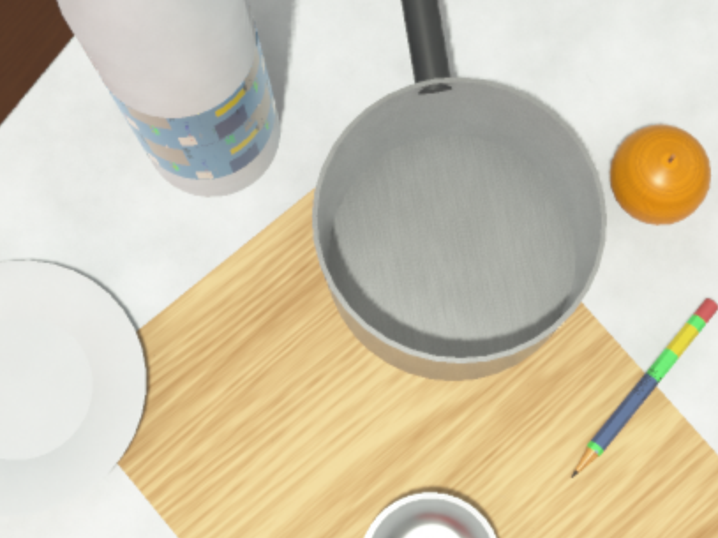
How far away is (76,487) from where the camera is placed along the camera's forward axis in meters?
0.805

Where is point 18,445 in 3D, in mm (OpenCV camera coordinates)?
(-209, 109, 821)

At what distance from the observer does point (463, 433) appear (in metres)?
0.820

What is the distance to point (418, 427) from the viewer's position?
2.694 feet

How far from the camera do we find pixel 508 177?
2.792 ft

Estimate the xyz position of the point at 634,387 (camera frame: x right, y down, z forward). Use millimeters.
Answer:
(174, 75, 817)

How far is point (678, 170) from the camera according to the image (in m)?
0.793

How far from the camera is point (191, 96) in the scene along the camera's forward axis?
68.0cm

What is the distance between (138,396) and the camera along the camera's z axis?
0.816 meters

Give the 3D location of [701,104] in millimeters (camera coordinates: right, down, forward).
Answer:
(228, -110, 863)

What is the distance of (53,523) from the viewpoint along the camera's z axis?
0.815 metres

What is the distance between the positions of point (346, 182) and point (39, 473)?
0.260 meters

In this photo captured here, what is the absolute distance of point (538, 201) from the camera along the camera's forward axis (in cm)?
84.7
